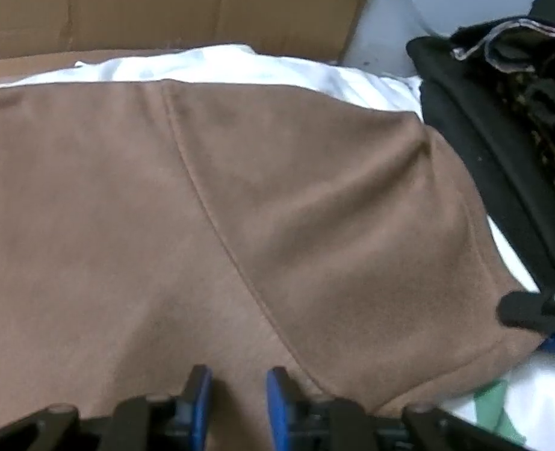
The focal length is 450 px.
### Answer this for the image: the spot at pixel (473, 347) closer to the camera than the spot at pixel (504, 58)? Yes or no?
Yes

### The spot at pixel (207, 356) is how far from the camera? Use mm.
Approx. 153 millimetres

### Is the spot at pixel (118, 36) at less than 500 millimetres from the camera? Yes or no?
Yes

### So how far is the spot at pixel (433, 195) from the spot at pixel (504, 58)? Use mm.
Approx. 113 millimetres

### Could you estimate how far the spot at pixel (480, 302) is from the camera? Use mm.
Approx. 196 millimetres

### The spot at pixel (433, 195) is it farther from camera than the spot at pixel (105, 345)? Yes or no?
Yes

